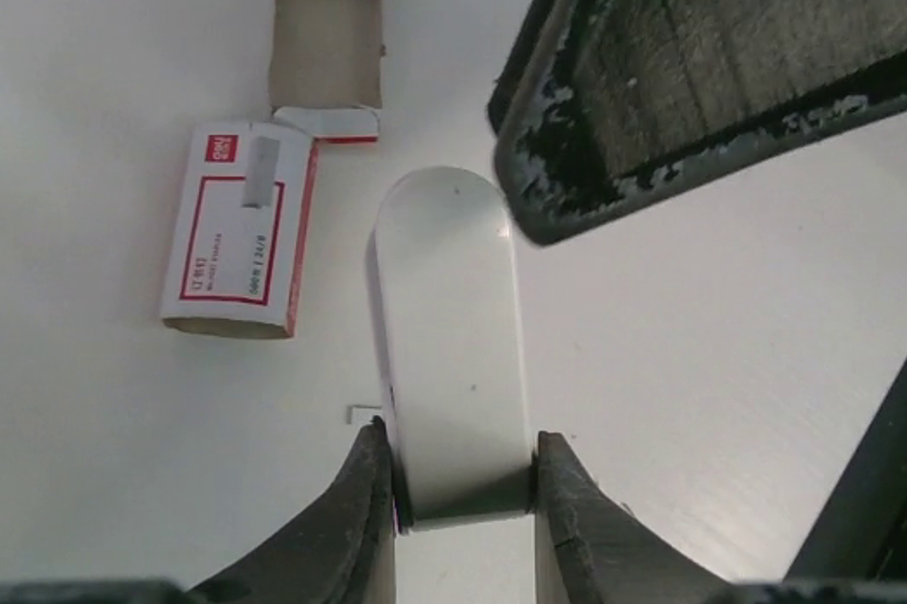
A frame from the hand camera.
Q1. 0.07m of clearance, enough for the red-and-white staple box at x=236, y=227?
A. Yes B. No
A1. A

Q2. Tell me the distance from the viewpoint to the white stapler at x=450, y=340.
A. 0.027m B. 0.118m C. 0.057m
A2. B

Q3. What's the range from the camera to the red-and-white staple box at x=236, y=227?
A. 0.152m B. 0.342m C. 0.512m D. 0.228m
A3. D

